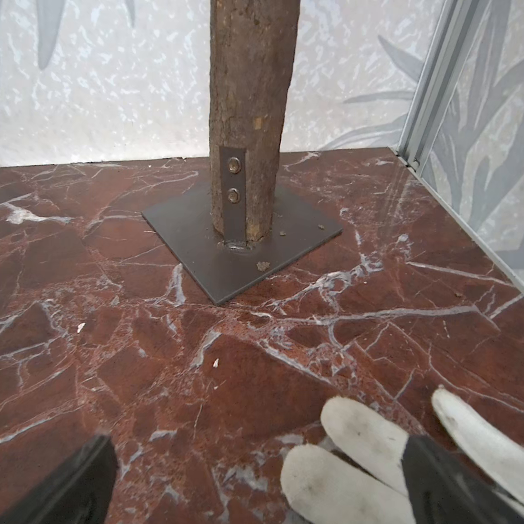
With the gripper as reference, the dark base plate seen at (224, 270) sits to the left.
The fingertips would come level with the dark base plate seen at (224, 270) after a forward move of 0.167 m.
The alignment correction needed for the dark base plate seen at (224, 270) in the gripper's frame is 0.029 m to the left and 0.024 m down.
